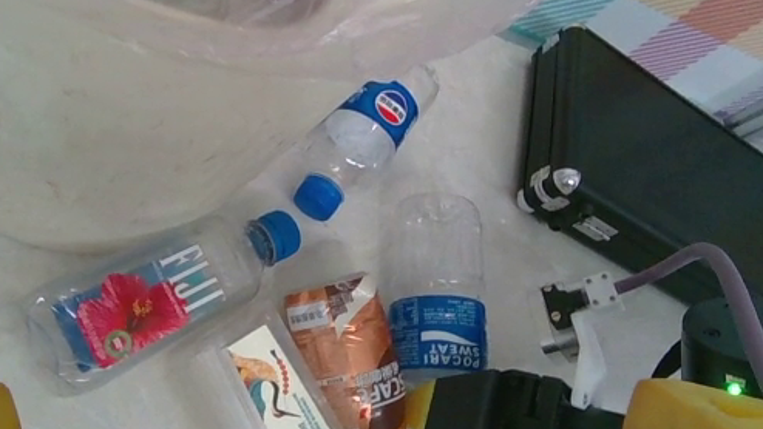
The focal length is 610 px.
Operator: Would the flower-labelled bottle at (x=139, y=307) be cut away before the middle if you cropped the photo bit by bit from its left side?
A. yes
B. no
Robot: A
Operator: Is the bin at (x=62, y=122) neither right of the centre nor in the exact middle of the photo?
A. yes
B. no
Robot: A
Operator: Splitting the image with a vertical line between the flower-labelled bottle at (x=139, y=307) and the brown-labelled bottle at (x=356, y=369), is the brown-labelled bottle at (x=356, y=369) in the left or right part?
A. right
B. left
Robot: A
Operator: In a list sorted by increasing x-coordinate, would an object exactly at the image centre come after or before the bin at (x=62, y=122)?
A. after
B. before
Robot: A
